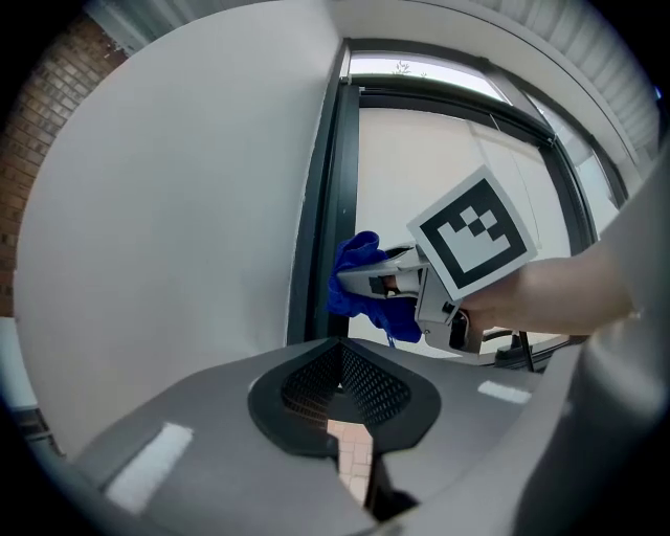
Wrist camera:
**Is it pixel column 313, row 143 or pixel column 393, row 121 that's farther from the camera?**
pixel column 393, row 121

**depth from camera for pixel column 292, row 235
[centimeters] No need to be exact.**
~26 cm

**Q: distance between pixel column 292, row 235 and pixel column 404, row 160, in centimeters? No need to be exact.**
~35 cm

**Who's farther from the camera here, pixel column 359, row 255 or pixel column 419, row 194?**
pixel column 419, row 194

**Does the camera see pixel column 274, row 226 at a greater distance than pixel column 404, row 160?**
no

